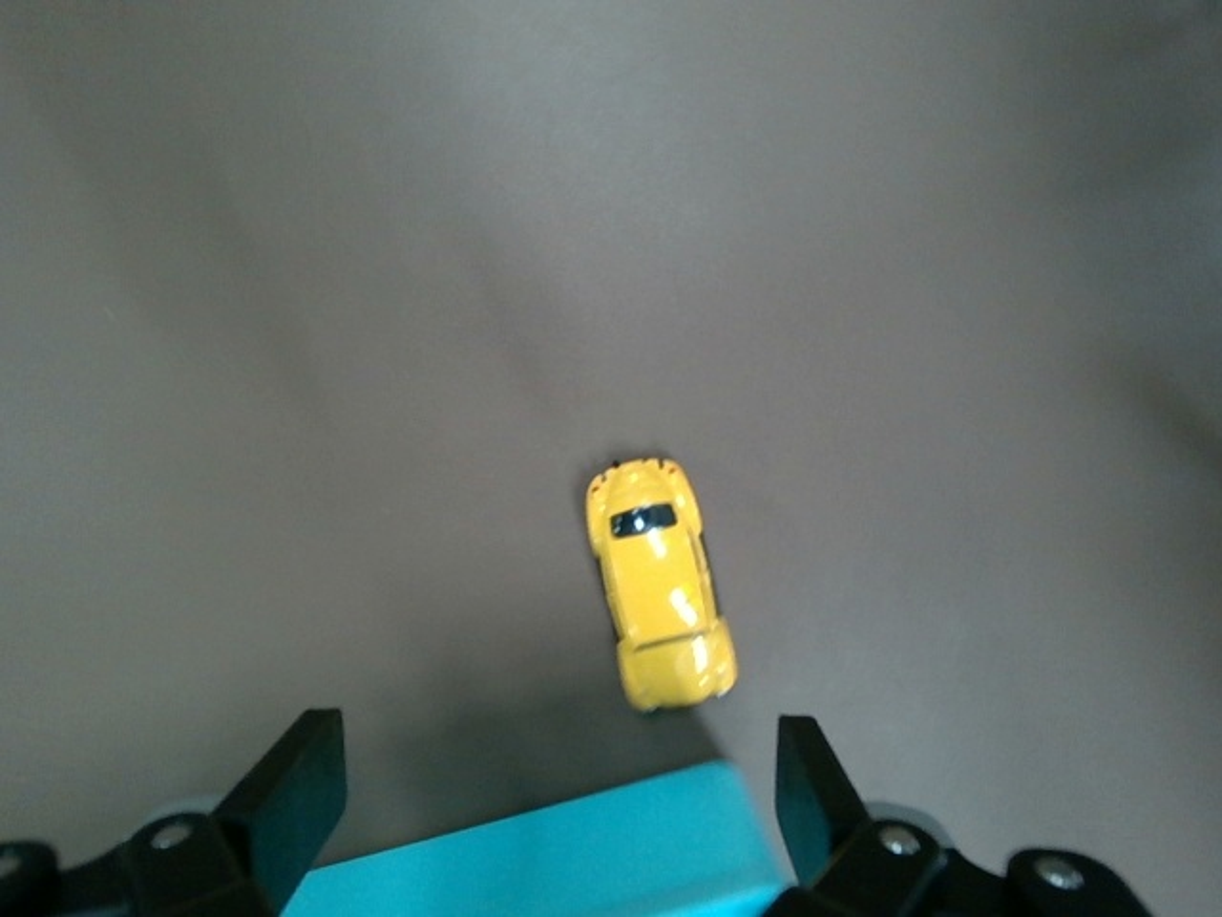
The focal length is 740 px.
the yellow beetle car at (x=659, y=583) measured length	4 inches
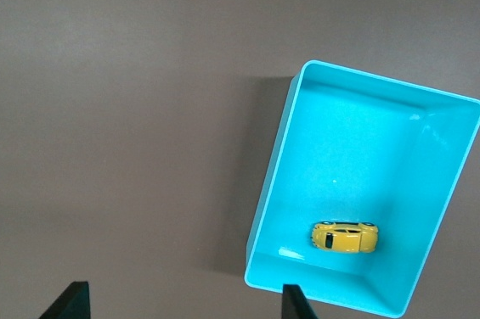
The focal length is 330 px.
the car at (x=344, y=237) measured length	4 inches
